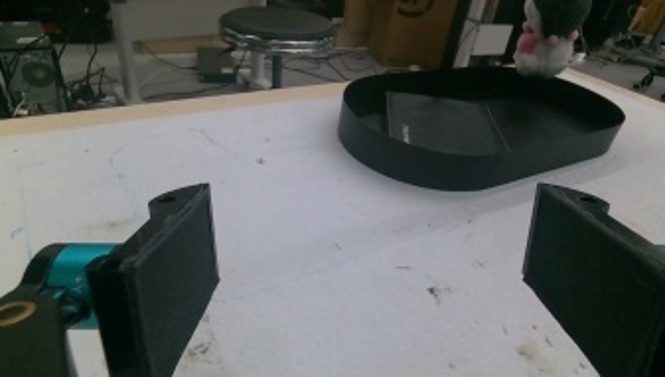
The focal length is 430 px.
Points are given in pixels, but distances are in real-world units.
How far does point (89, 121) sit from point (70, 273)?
0.301 meters

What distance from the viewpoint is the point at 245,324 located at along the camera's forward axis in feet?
0.629

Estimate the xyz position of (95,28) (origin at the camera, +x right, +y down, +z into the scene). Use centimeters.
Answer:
(-127.7, -86.1, 233.2)

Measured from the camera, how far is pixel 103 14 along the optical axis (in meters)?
2.306

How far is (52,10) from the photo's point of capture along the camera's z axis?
2244 mm

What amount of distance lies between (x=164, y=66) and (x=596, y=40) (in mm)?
3450

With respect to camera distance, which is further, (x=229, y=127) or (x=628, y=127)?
(x=628, y=127)

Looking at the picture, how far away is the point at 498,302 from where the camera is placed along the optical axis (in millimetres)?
221

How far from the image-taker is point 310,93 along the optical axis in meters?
0.434

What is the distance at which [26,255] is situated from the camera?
0.691 ft

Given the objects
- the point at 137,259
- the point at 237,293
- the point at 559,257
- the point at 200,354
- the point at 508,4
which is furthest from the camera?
the point at 508,4

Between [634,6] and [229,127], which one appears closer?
[229,127]

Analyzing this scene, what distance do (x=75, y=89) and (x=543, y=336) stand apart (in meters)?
1.884

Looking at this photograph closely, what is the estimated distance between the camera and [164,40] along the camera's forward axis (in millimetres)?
2315

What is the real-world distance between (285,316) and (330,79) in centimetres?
221.2

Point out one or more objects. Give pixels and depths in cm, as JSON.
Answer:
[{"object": "tray", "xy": [468, 170], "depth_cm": 29.9}]

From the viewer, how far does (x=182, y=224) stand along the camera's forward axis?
0.087 metres

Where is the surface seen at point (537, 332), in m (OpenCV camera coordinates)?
(0.101, 0.071, 0.207)
